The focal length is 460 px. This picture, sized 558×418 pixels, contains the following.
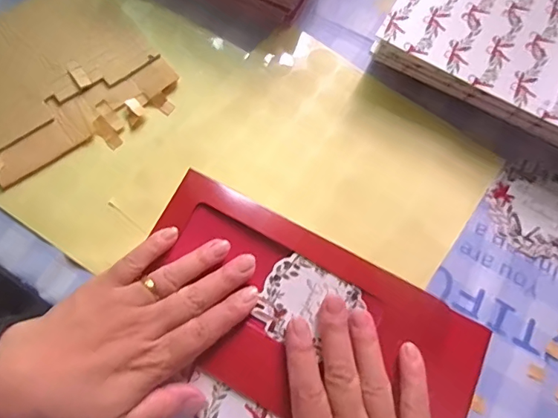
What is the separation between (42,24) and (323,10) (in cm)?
24.9

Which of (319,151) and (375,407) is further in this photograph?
(319,151)

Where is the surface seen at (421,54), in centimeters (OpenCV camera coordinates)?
(10.6, -12.0, 37.0)

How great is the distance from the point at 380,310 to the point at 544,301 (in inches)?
4.66

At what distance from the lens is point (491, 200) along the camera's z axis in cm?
38.3

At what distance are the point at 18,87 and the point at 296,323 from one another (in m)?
0.281

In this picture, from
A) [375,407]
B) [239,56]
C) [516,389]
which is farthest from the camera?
[239,56]

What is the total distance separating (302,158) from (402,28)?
128 millimetres

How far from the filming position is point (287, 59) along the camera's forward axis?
39.2 centimetres

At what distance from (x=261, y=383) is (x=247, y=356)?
0.060 feet

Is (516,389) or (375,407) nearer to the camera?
(375,407)

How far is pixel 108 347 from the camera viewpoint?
0.266 metres

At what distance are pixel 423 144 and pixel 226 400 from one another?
0.800 feet

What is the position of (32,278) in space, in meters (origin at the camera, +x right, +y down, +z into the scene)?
(-0.173, 0.049, 0.306)

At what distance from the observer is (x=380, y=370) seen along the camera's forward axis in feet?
1.010

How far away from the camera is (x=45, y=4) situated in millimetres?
375

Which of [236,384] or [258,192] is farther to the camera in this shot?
[258,192]

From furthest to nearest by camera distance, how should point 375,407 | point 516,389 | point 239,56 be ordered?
1. point 239,56
2. point 516,389
3. point 375,407

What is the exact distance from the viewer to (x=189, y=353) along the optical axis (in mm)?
288

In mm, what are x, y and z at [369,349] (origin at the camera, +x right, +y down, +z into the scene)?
(54, 87, 314)

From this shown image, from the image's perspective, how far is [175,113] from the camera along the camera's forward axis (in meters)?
0.361

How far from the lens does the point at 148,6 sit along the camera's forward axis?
15.35 inches

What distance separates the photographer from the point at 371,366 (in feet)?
1.012
